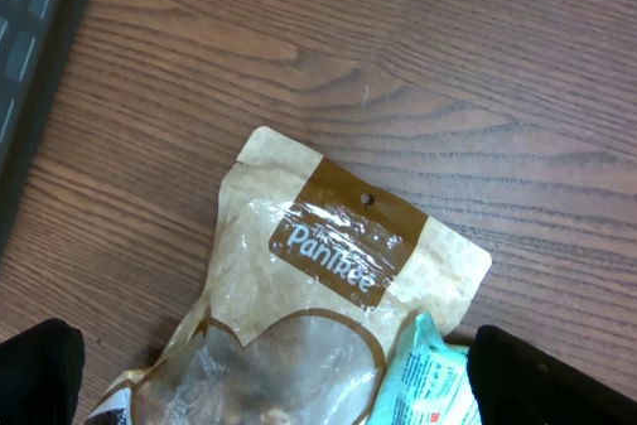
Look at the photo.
> After a vertical flip (top swapped with bottom), which half of the image would the teal packet at [425, 395] be in, left or right?
Right.
> To slide the teal packet at [425, 395] to the nearest side edge of the photo, which way should it move, right or left?
Right.
> If each object's y is its pixel distance from the top edge of the image, which is farther from zero, the tan Panitee pouch at [336, 261] or the teal packet at [425, 395]?
The teal packet.
